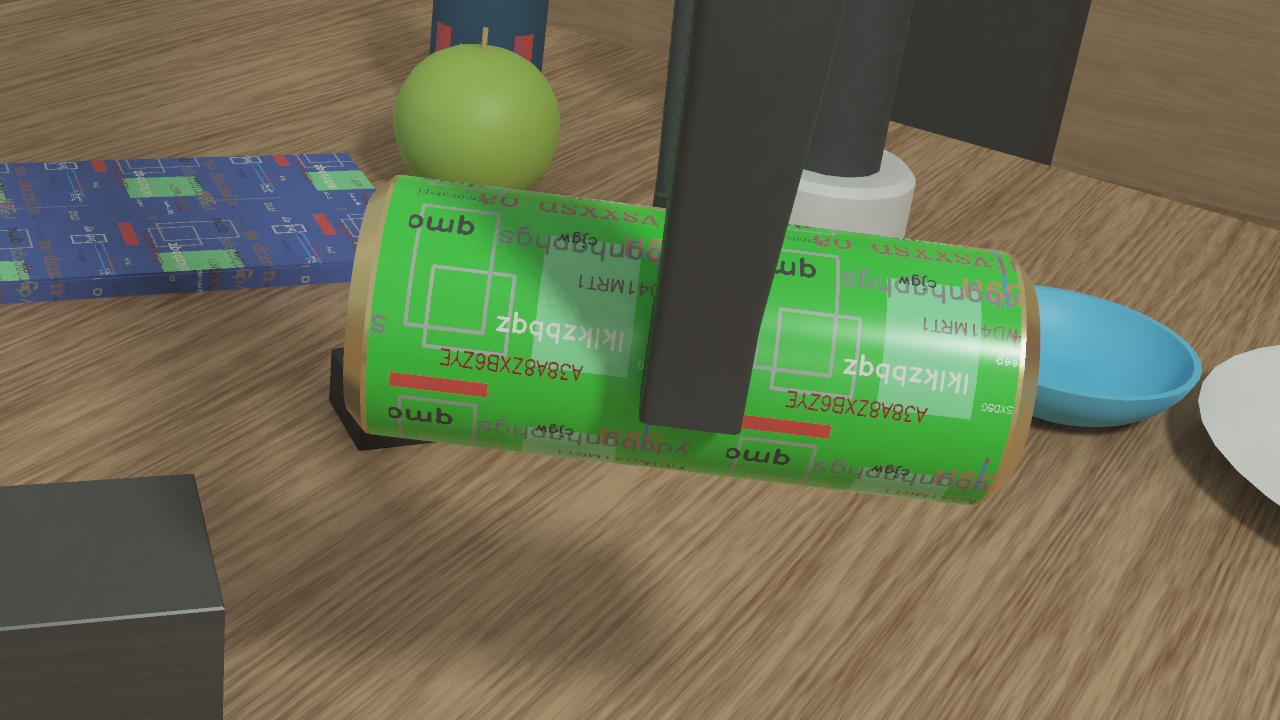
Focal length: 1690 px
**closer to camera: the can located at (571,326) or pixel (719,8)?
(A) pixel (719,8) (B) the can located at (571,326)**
(A) pixel (719,8)

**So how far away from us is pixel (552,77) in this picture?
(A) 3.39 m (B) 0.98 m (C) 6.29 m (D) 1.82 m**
(B) 0.98 m

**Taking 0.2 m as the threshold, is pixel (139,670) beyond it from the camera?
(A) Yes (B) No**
(A) Yes

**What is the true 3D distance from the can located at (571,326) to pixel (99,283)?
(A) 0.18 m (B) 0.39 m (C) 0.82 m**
(B) 0.39 m

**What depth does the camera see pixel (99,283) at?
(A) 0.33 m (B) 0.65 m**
(B) 0.65 m

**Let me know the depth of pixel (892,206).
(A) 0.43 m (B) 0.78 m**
(B) 0.78 m

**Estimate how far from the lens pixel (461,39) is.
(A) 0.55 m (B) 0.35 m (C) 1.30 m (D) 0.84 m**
(D) 0.84 m

